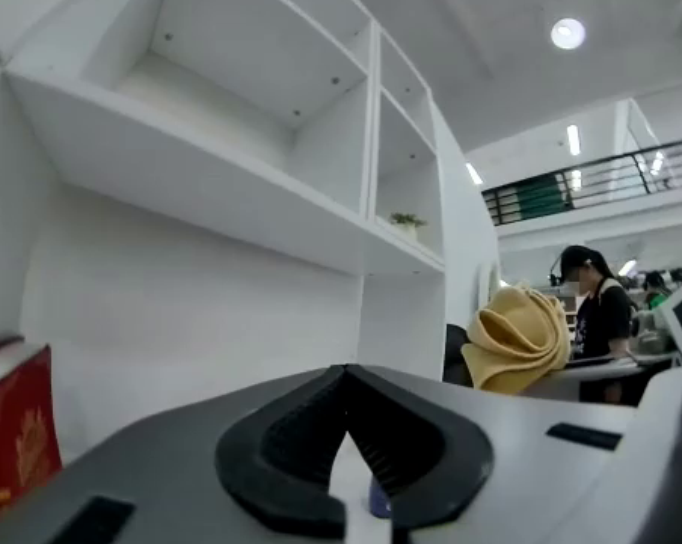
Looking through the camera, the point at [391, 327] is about 55.1cm away.
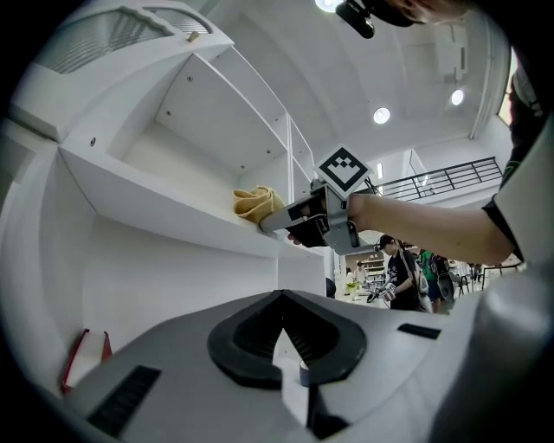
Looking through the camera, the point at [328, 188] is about 16.7cm away.
